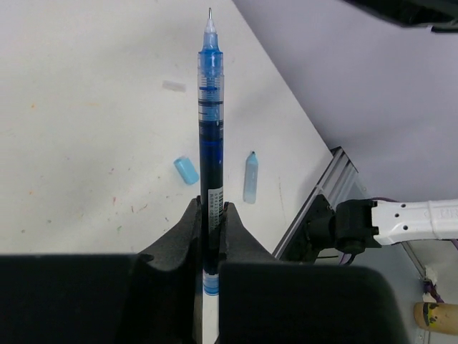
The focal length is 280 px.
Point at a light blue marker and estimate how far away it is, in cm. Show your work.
Location: (250, 186)
Opposite edges: (249, 203), (252, 151)
Span in pixels = sqrt((252 - 249)**2 + (203 - 151)**2) = 52 px
Physical span ~ 10.2 cm
Depth = focal length * physical span / span in pixels = 280 * 10.2 / 52 = 54.9 cm
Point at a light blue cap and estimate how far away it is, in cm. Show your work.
Location: (187, 170)
Opposite edges: (179, 158), (194, 182)
Span in pixels = sqrt((194 - 179)**2 + (182 - 158)**2) = 28 px
Physical span ~ 4.5 cm
Depth = focal length * physical span / span in pixels = 280 * 4.5 / 28 = 45.0 cm
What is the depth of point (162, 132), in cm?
44.4
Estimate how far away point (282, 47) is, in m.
0.690
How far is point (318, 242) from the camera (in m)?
0.547
